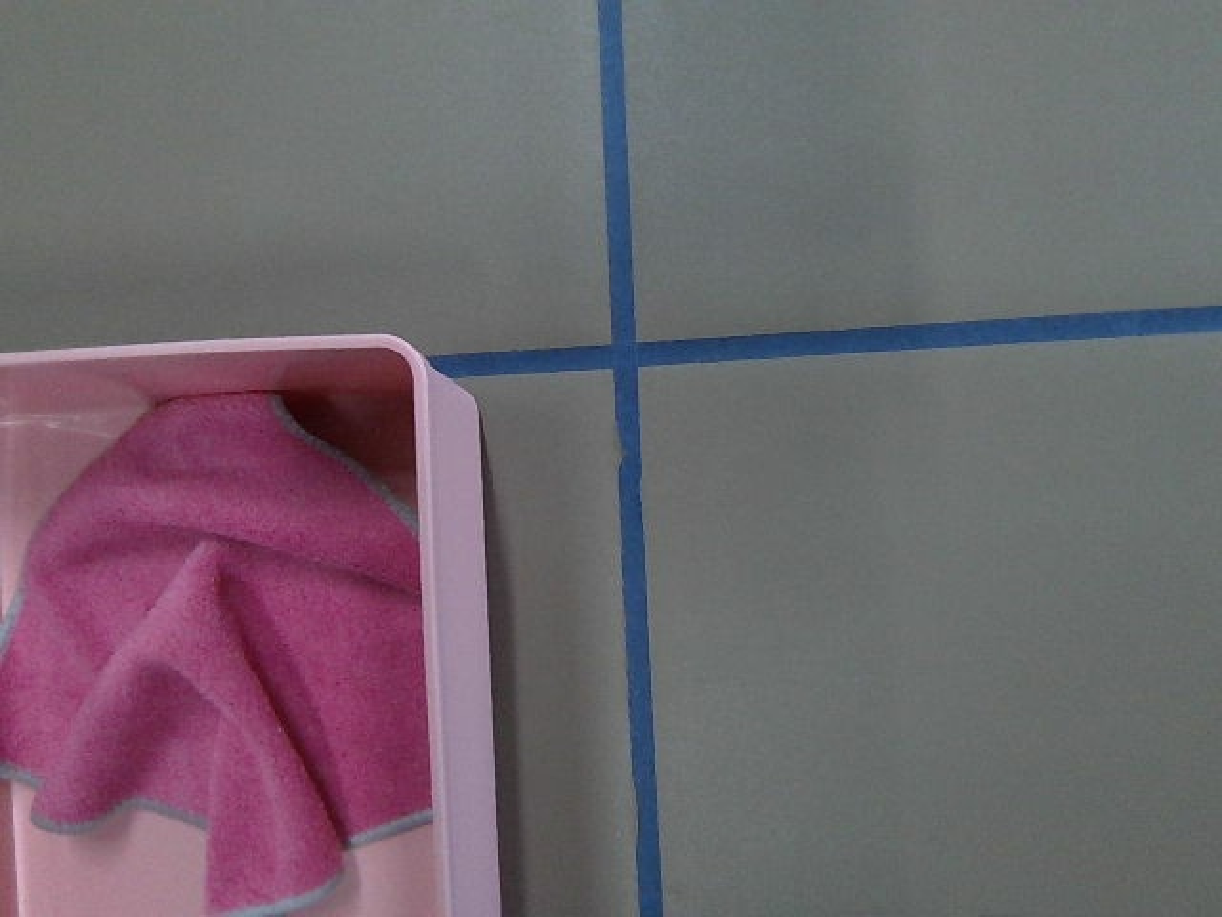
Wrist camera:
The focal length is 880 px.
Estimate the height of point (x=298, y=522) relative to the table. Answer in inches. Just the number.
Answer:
1.0
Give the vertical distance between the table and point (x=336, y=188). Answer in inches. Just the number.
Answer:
0.0
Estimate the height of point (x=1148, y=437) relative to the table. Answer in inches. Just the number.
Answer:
0.0
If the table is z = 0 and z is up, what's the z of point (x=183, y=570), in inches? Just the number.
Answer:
1.0
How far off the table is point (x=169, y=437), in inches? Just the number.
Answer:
0.8
